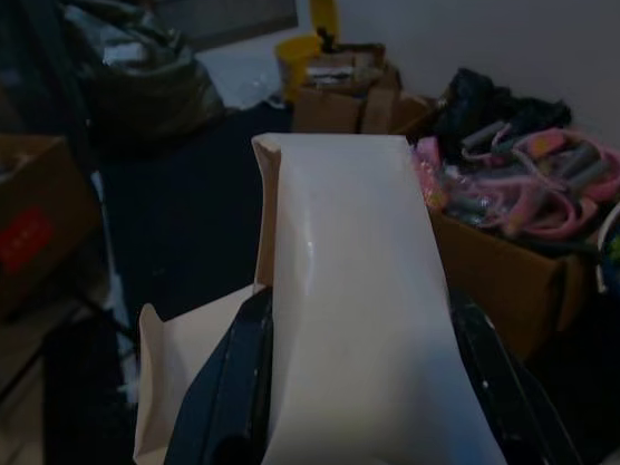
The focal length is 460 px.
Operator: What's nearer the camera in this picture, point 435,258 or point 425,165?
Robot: Point 435,258, by the look of it.
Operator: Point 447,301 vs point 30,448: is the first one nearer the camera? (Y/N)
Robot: Y
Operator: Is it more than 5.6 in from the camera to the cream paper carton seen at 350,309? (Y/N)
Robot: N
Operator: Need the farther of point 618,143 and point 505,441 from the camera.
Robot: Point 618,143 is farther.
